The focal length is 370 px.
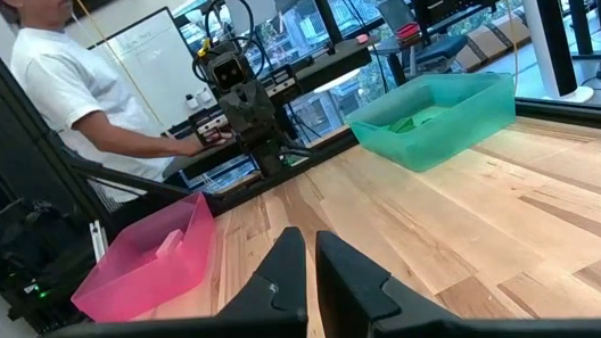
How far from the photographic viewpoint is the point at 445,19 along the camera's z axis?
90.53 inches

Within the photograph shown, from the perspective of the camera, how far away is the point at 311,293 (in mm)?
67

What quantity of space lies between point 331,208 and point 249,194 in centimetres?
25.6

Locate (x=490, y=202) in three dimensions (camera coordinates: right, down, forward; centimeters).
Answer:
(20.5, 3.6, 40.7)

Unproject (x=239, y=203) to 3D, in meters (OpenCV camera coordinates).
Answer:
(-0.128, 0.072, 0.767)

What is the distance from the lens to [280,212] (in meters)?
0.636

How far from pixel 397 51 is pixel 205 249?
216.1cm

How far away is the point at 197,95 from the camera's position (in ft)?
11.058

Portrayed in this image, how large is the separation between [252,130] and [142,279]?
335mm

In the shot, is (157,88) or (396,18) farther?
(157,88)

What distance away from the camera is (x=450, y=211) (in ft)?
1.391

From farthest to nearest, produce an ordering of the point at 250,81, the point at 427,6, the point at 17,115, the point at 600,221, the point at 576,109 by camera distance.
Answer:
the point at 427,6 → the point at 17,115 → the point at 250,81 → the point at 576,109 → the point at 600,221

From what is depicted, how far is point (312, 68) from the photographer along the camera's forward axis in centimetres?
111.9

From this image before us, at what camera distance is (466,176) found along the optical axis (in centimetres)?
47.3

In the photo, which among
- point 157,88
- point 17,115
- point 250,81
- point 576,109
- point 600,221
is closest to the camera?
point 600,221

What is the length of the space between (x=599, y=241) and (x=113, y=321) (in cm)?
58.2

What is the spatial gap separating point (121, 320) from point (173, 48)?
10.344 feet

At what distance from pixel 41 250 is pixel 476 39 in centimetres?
393.2

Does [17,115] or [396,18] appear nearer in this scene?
[17,115]

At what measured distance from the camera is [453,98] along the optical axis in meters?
0.685

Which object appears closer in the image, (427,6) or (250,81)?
(250,81)

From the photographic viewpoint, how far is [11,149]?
254.1 centimetres

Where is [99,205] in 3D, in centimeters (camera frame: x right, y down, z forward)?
(-40.6, 7.4, 72.3)
